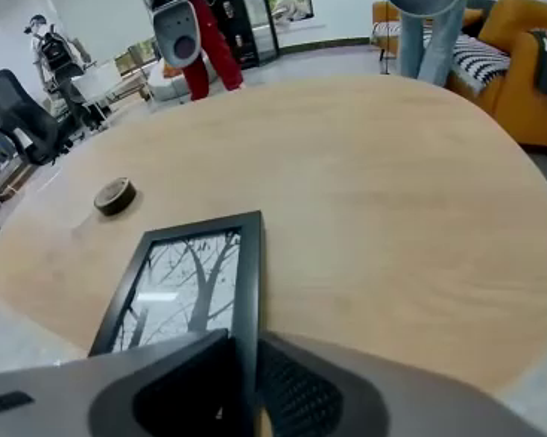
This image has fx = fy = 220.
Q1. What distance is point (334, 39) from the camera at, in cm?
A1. 235.0 cm

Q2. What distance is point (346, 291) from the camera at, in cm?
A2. 13.6 cm

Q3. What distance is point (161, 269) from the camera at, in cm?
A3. 14.3 cm

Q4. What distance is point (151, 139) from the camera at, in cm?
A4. 36.6 cm

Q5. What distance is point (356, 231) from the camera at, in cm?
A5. 16.3 cm

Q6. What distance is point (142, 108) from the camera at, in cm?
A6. 179.1 cm

